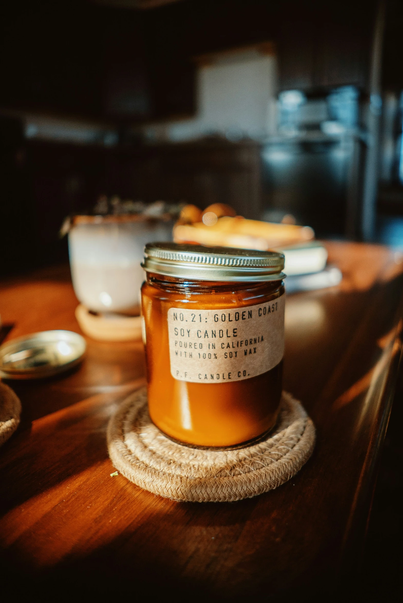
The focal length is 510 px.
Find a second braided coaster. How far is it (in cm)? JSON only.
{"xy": [207, 464], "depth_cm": 25.3}
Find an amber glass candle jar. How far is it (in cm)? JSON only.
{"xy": [213, 342], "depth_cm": 24.5}
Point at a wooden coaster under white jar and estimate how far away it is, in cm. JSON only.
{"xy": [108, 325], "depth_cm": 42.4}
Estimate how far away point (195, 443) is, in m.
0.265
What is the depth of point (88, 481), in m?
0.257
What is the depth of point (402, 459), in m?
0.576
